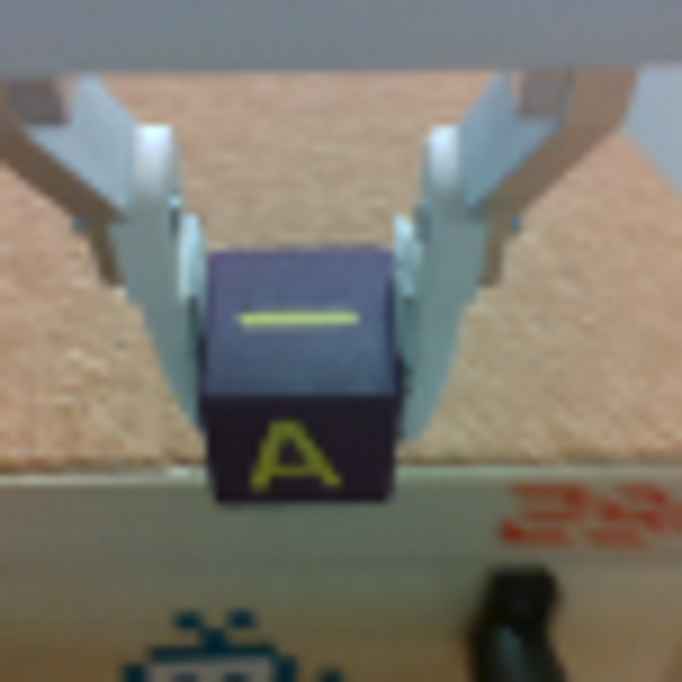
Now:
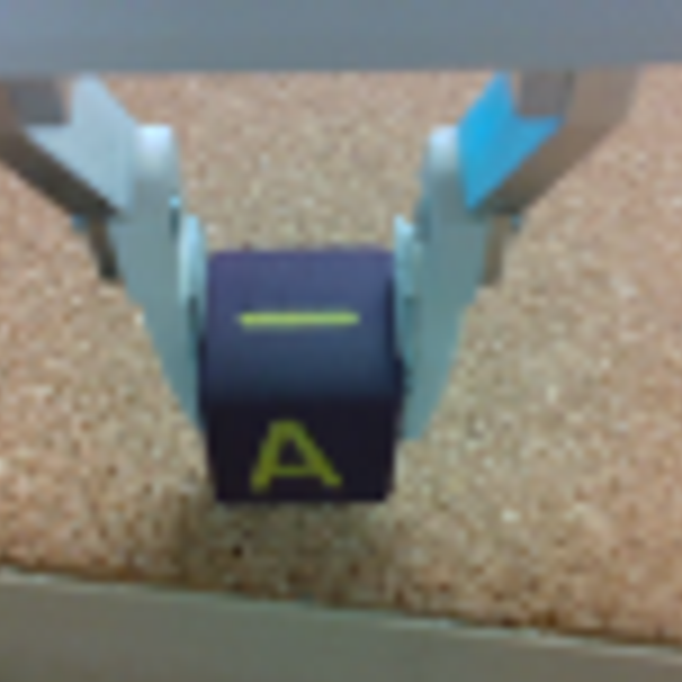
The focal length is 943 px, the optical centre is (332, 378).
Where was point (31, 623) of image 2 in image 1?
out of view
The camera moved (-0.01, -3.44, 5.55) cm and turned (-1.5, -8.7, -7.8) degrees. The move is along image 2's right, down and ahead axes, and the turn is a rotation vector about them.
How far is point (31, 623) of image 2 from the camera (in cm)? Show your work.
Match in image 1: out of view, so can't triangulate
Estimated depth ≈ 20.9 cm
